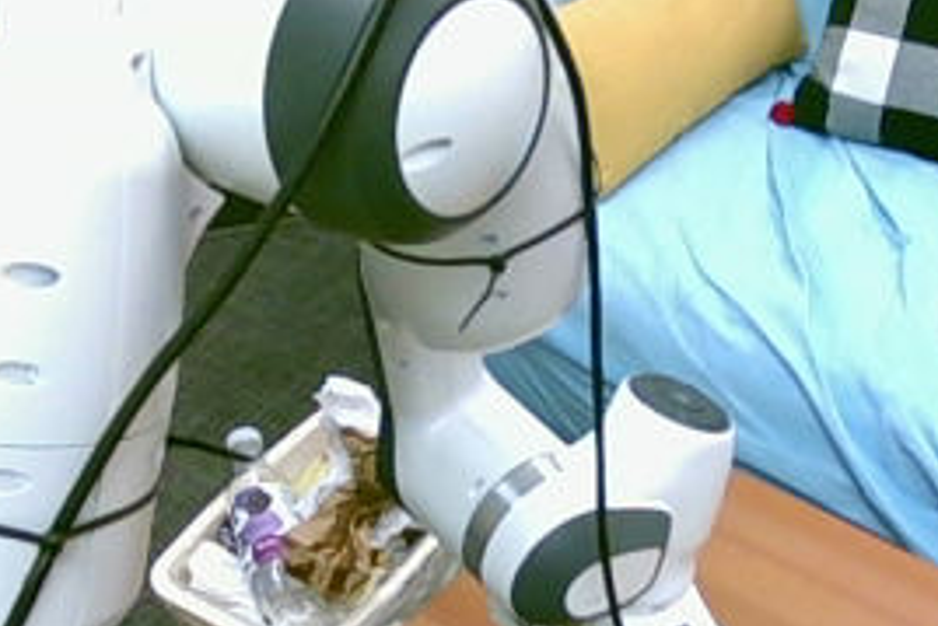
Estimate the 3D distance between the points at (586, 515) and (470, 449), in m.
0.086
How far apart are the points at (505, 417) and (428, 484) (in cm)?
6.2
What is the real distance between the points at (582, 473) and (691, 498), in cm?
7.5
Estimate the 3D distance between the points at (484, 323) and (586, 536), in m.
0.207
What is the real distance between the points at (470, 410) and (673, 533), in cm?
14.1
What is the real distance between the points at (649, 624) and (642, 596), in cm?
7.1
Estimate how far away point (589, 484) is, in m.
0.810
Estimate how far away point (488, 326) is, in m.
0.612
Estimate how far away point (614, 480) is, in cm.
81.3
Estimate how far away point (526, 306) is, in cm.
60.2
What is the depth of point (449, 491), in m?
0.828
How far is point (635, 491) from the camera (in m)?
0.816
